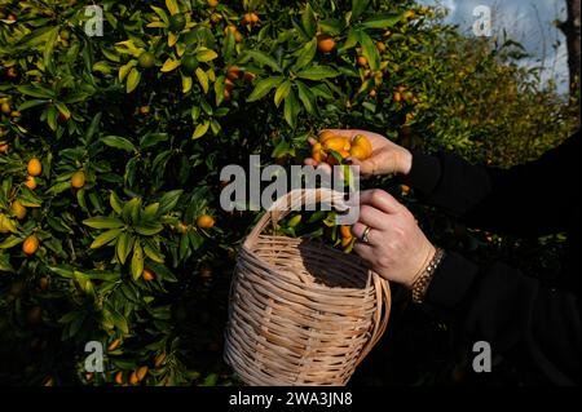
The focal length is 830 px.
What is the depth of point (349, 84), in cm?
161.6
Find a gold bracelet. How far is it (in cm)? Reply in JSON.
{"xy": [426, 277], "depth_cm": 102.2}
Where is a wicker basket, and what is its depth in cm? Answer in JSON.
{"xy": [300, 305], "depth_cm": 109.8}
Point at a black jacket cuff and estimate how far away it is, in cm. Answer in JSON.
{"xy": [452, 280], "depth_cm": 101.7}
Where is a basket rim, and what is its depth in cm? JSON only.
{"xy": [314, 283], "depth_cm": 139.6}
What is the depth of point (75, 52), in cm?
137.8
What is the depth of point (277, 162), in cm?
139.8
